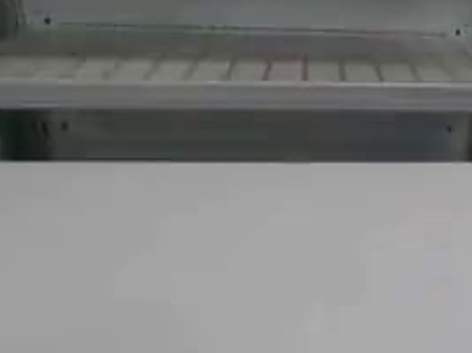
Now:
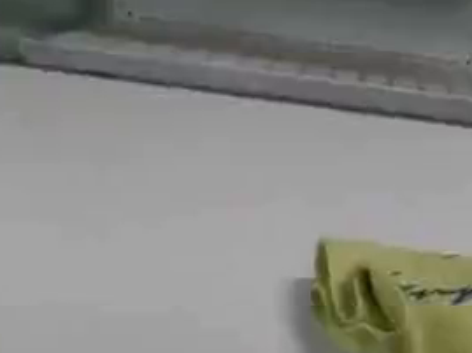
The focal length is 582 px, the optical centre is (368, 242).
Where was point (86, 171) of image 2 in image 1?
out of view
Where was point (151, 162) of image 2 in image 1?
out of view
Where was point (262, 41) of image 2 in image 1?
[213, 36]
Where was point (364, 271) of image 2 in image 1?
out of view
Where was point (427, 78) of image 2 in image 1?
[416, 60]
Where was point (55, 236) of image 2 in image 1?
out of view
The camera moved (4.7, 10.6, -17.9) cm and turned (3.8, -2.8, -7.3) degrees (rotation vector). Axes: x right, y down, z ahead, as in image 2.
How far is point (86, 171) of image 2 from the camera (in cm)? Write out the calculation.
In image 1: out of view, so can't triangulate
Estimated depth ≈ 38.3 cm
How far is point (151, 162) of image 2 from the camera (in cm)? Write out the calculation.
In image 1: out of view, so can't triangulate
Estimated depth ≈ 41.2 cm
